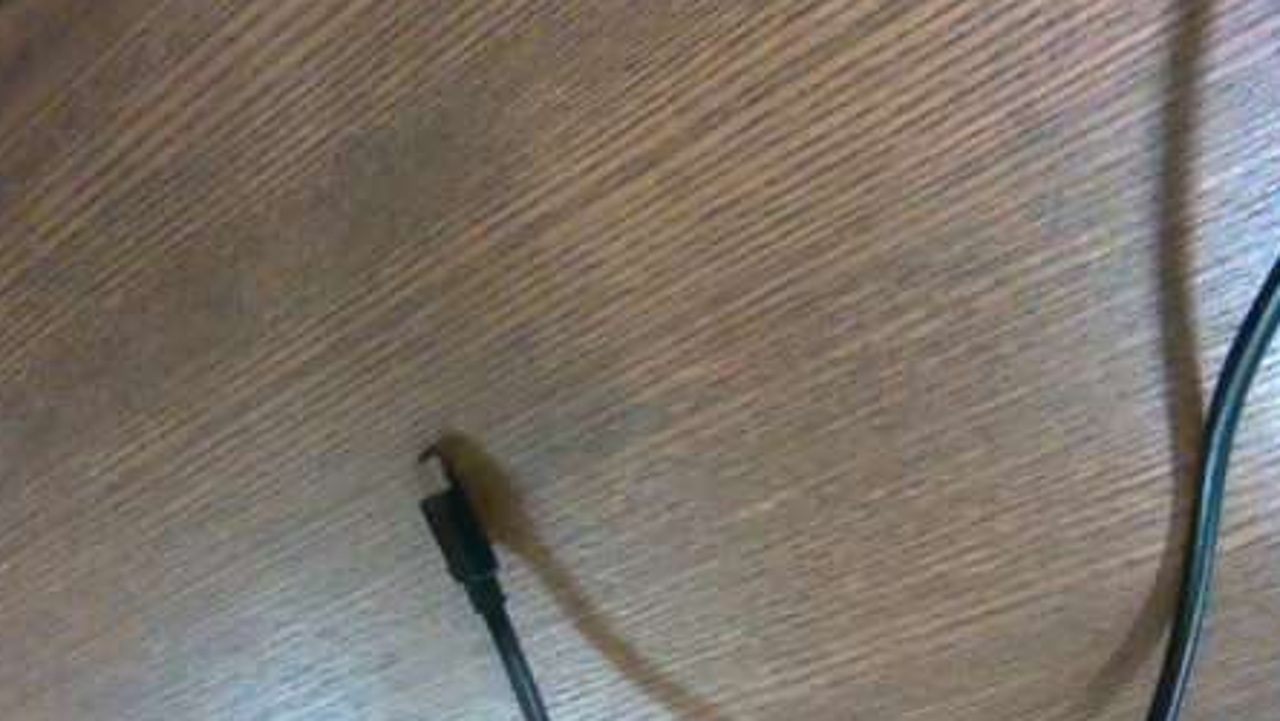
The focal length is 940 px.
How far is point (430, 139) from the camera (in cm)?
15.9
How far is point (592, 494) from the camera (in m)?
0.181
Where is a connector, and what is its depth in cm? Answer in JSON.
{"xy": [456, 526], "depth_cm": 18.0}
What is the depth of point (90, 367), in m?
0.187
